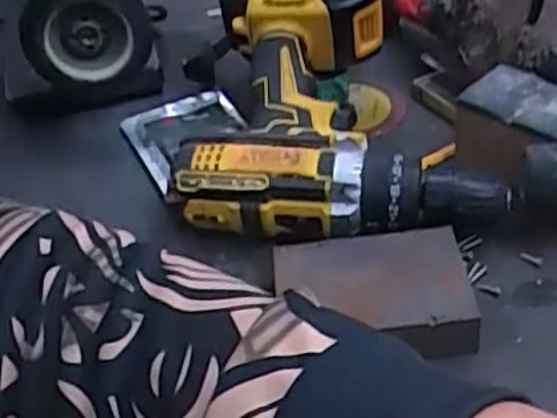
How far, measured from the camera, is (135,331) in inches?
8.59

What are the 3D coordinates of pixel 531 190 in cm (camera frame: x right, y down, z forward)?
(13.6, -1.0, 41.7)

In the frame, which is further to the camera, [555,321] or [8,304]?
[555,321]

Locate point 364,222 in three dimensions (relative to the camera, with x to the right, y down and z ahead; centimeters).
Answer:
(4.8, 0.7, 43.6)

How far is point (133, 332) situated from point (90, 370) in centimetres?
1.6

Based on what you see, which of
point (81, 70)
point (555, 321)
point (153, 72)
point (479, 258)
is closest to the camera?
point (555, 321)

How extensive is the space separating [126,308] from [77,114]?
41.6 cm

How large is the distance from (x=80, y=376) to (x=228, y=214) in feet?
0.793

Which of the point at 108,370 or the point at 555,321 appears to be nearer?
the point at 108,370

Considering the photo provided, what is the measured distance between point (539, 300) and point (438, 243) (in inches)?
2.55

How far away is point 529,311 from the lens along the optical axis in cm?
40.9

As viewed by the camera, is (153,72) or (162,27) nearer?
(153,72)

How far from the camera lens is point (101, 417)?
0.215 metres

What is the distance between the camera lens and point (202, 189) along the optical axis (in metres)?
0.445

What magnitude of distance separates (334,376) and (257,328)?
0.026 m

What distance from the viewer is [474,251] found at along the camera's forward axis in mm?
450

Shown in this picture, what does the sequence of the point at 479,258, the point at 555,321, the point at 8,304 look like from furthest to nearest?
the point at 479,258 > the point at 555,321 > the point at 8,304

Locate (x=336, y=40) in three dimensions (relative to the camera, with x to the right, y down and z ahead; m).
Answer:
(0.040, -0.118, 0.549)

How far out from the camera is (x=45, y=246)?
0.803 feet

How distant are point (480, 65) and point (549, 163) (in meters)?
0.139

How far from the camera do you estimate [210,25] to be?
0.731 m

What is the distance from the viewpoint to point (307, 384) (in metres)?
0.189

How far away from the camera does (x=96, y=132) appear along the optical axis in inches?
23.86
